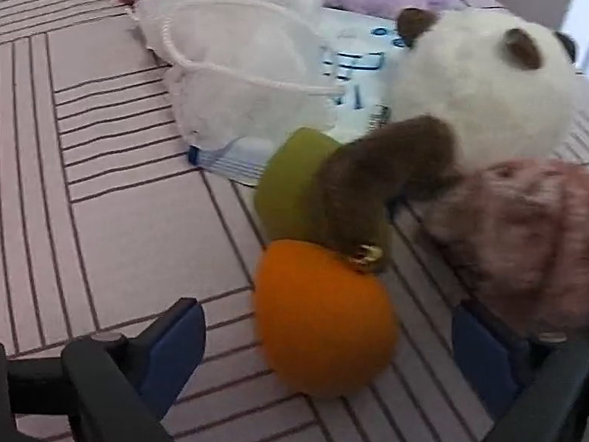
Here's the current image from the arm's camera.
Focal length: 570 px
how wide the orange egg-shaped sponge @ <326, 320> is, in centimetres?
Approx. 4.2 centimetres.
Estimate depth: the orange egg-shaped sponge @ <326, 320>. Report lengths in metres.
Approx. 0.150 metres.
